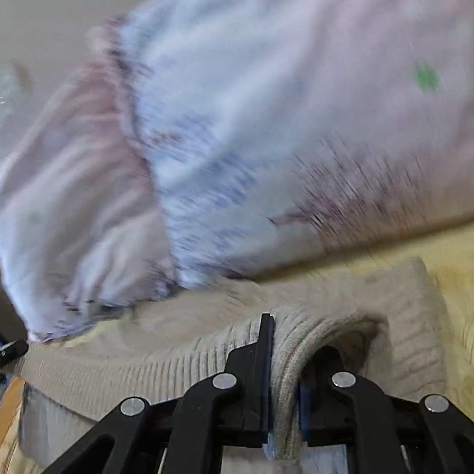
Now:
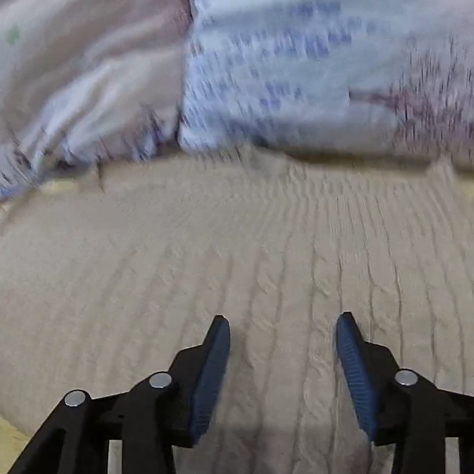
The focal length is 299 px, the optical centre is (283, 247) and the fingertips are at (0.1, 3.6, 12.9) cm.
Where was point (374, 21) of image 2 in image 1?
[265, 156]
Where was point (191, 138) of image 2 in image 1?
[186, 279]
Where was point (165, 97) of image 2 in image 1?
[160, 251]
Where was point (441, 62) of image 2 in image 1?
[327, 165]
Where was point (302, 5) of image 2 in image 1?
[213, 162]
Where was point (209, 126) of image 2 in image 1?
[193, 270]
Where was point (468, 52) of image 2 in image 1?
[347, 142]
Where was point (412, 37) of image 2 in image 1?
[296, 156]
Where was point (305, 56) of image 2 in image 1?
[231, 203]
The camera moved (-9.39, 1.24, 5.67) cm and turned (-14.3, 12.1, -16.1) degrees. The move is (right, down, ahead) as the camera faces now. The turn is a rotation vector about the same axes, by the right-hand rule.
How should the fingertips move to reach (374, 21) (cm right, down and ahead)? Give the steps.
Match in image 1: (265, 156)
Lens distortion: too large to triangulate
Depth ≈ 15.1 cm
Right of the camera ≈ 6.1 cm
Down from the camera ≈ -15.2 cm
Offset = (right, down, depth) - fingertips = (6.1, -15.2, 15.1) - (0.1, 3.6, 12.9) = (6.0, -18.8, 2.2) cm
If I closed now, would that point be between the fingertips? no
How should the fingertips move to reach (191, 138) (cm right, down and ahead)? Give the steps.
Match in image 1: (186, 279)
Lens distortion: significant, but it mostly cancels in the depth
Corrected for the turn = (186, 279) rotated by (14.3, -12.1, 16.1) degrees = (113, 163)
Disparity in x = 113 - 191 = -78 px
Pixels from centre = 113 - 283 = -170 px
Depth = (focal length × move right - pixels from centre × move ahead) / disparity = (299 × (-9.39) - (-170) × 5.67) / (-78) = (-2807.61 - (-963.9)) / (-78) = -1843.71 / (-78) = 23.6 cm
Right of the camera ≈ -7.9 cm
Down from the camera ≈ -9.4 cm
Offset = (right, down, depth) - fingertips = (-7.9, -9.4, 23.6) - (0.1, 3.6, 12.9) = (-8.0, -13.0, 10.7) cm
If I closed now, would that point be between the fingertips? no
